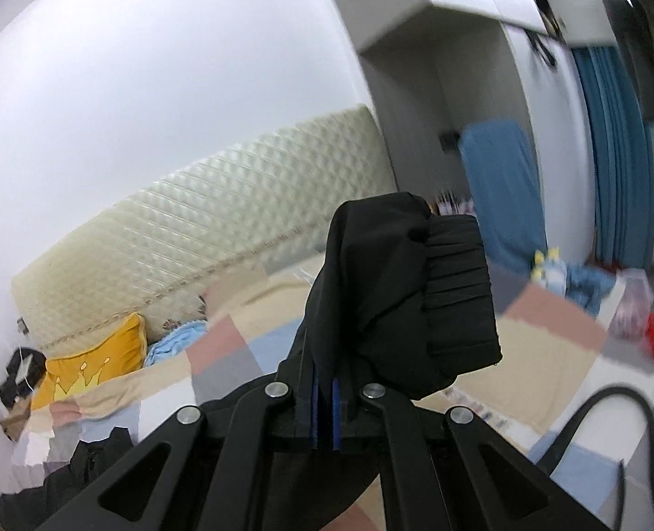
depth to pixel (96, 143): 764 millimeters
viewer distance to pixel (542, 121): 734 millimeters
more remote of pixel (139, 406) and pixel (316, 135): Pixel (316, 135)
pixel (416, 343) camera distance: 97 millimeters
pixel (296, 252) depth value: 1025 millimeters
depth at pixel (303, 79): 957 millimeters
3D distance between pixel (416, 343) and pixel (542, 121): 1162 millimeters
